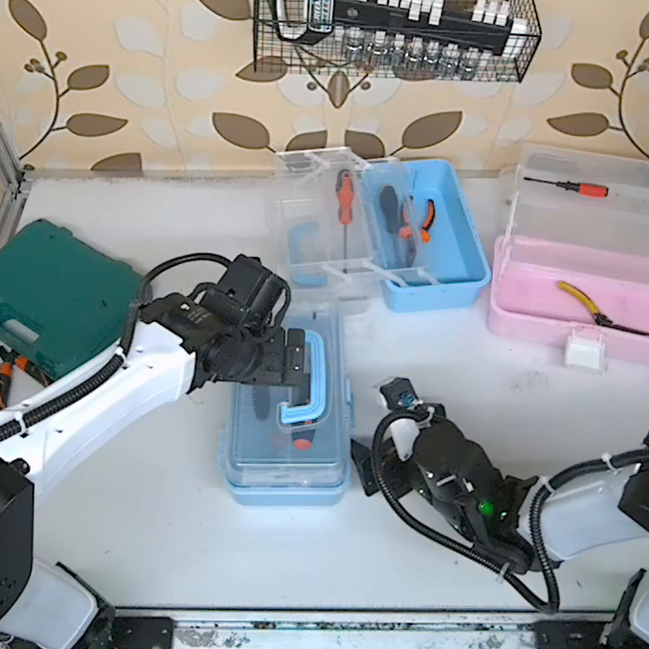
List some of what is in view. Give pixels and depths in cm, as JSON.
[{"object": "black socket set holder", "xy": [310, 7], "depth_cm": 88.0}, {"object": "red small screwdriver", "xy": [596, 190], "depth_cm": 104.2}]
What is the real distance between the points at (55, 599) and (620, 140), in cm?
110.1
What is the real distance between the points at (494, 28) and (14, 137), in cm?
83.6
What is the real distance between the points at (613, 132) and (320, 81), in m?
0.52
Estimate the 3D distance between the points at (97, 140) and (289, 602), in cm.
80.3
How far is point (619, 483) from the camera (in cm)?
52.4
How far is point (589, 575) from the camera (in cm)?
81.6
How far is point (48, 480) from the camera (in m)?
0.46
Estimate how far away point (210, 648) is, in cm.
76.4
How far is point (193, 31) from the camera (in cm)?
103.1
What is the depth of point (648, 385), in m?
0.97
